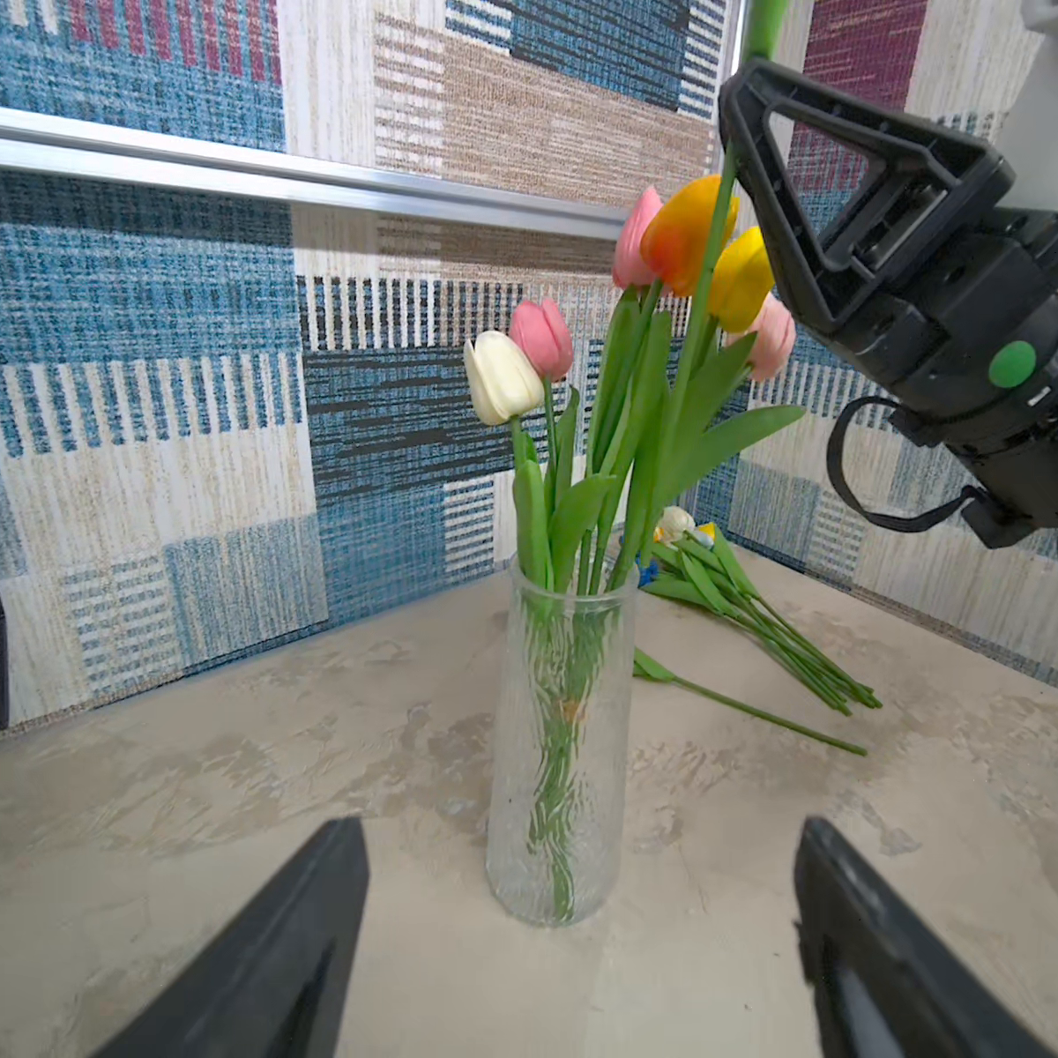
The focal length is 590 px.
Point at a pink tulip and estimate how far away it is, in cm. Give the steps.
Position in the image: (540, 332)
Edges: (521, 303), (569, 369)
Size in the image = √((569 - 521)² + (369 - 303)²) = 82 px
Real size ≈ 4.0 cm
Depth = focal length · real size / size in the image = 590 · 4.0 / 82 = 28.8 cm
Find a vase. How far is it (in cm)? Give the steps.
Position in the image: (563, 711)
Edges: (493, 742), (626, 750)
Size in the image = √((626 - 493)² + (750 - 742)²) = 133 px
Real size ≈ 7.2 cm
Depth = focal length · real size / size in the image = 590 · 7.2 / 133 = 31.9 cm
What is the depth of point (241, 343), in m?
0.50
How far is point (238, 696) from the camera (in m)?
0.50
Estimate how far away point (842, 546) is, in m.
0.80
